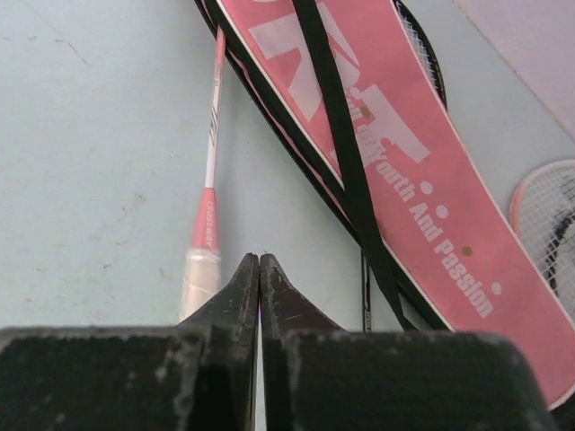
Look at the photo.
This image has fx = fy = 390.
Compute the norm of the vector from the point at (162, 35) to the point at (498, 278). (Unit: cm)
35.2
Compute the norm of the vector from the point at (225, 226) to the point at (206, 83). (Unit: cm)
12.4
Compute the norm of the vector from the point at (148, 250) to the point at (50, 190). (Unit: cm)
7.8
